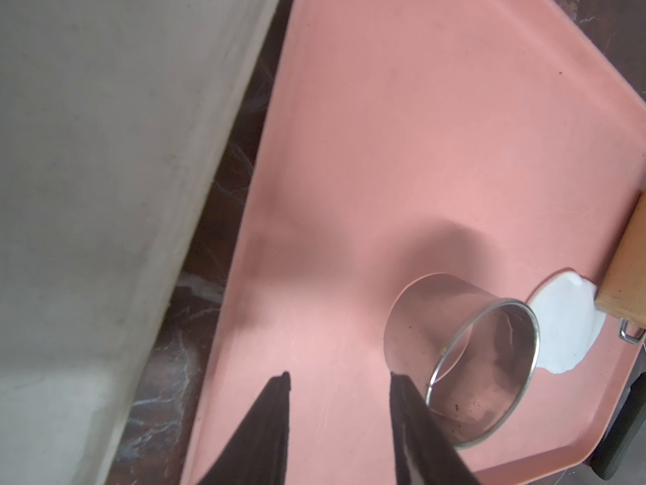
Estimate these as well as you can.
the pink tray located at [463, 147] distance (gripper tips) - 11 cm
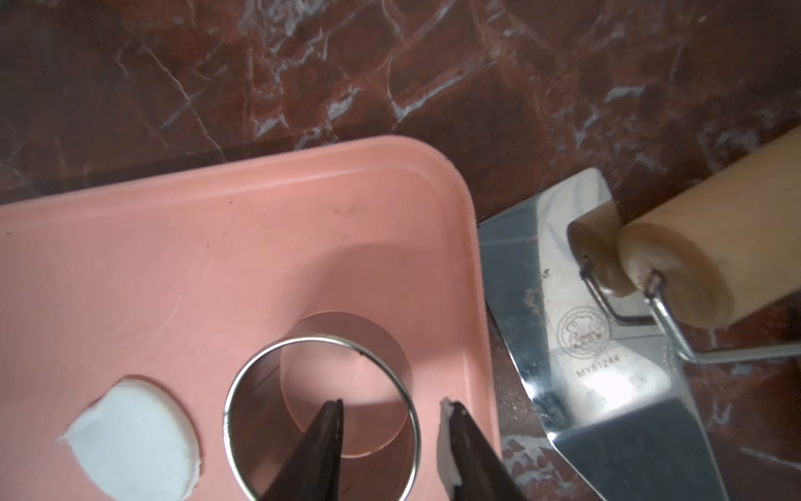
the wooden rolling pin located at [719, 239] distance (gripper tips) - 11 cm
